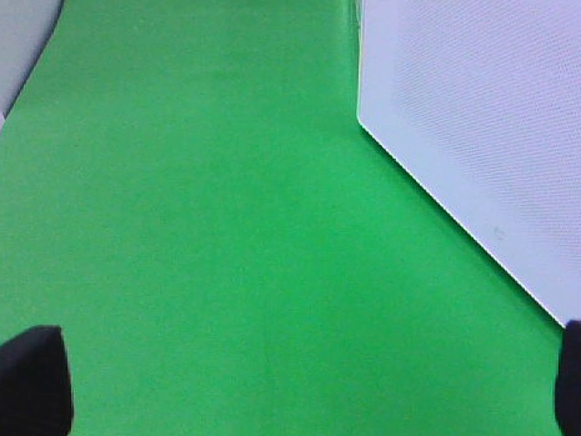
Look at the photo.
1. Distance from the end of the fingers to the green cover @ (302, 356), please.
About 29.5 centimeters straight-line.
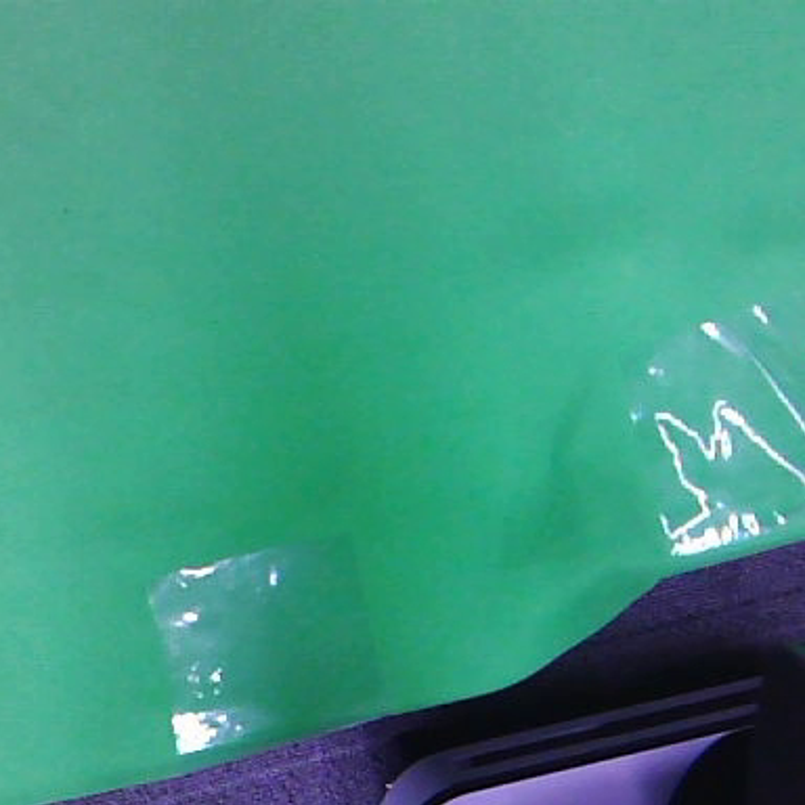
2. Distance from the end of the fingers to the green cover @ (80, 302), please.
About 19.6 centimeters straight-line.
